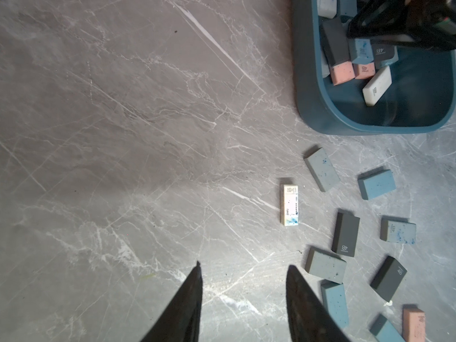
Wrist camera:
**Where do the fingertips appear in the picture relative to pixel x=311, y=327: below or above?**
above

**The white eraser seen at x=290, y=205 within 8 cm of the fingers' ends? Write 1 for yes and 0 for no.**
0

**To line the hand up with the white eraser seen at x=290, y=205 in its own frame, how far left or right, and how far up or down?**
right by 4.9 cm; down by 4.3 cm

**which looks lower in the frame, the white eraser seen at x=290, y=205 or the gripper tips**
the gripper tips

